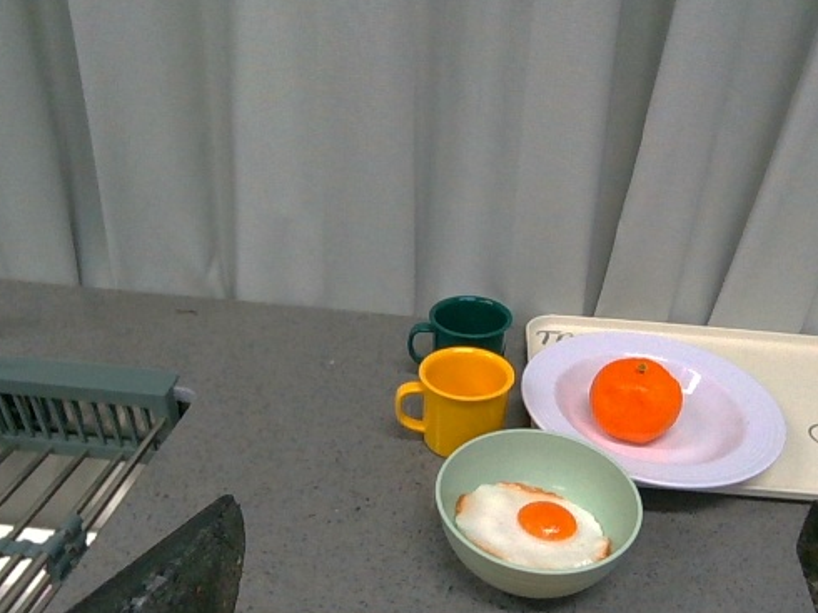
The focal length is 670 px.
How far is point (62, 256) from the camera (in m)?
0.776
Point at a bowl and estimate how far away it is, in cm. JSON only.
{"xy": [558, 463], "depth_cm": 49.1}
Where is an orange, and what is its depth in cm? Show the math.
Position in the image: (635, 398)
Opposite edges: (590, 400), (681, 400)
Span in pixels = 681 - 590 = 91 px
True span ≈ 7.6 cm
Distance from the camera = focal length × true span / span in pixels = 670 × 7.6 / 91 = 56.0 cm
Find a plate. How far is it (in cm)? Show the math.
Position in the image: (728, 435)
Opposite edges: (542, 350), (770, 465)
Span in pixels = √((770 - 542)² + (465 - 350)²) = 255 px
True span ≈ 22.8 cm
Distance from the camera = focal length × true span / span in pixels = 670 × 22.8 / 255 = 59.9 cm
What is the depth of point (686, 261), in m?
0.697
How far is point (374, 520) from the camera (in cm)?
48.7
